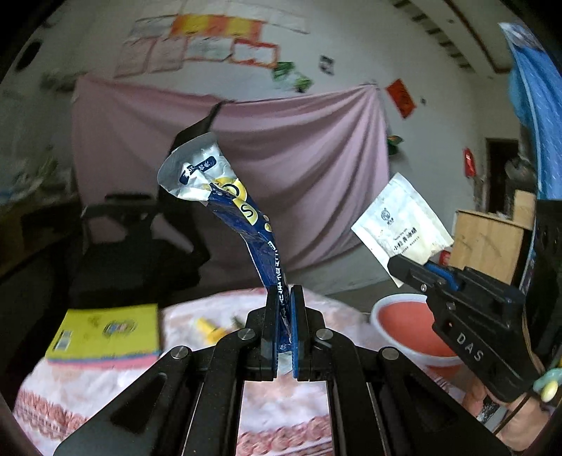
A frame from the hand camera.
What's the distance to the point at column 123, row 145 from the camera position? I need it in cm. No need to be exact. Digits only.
72
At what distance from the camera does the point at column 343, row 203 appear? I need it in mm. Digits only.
1263
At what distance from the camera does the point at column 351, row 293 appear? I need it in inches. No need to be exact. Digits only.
59
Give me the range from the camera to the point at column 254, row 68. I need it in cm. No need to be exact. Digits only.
93
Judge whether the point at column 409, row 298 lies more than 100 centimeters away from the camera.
nope
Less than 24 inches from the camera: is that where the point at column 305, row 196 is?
nope
